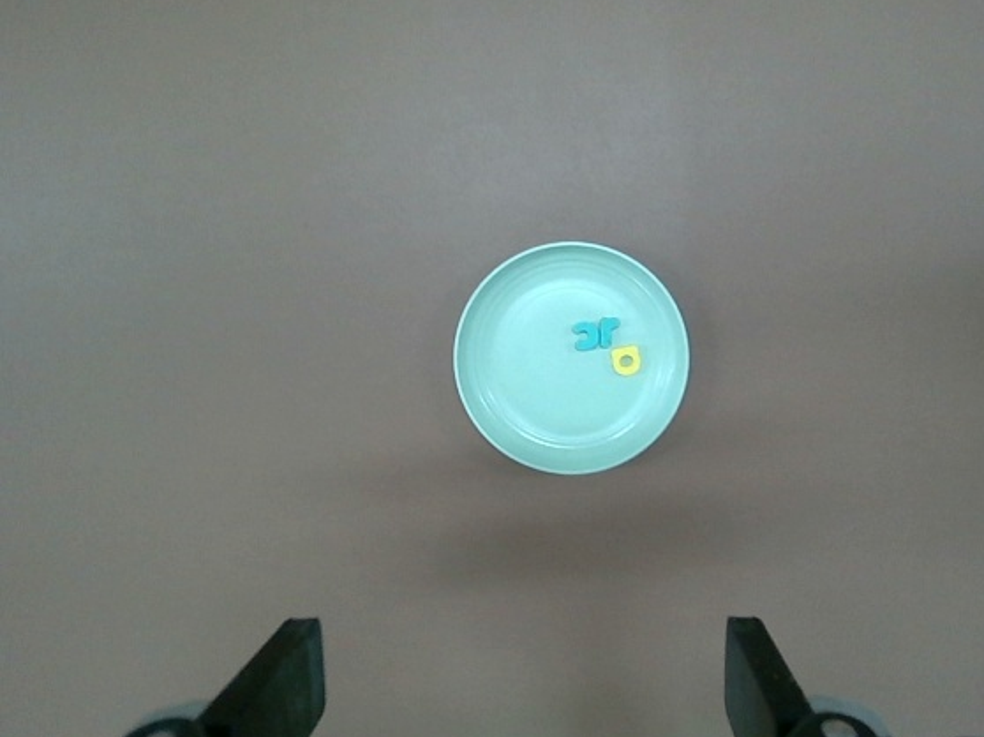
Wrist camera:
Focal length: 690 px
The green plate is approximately 0.199 meters in width.
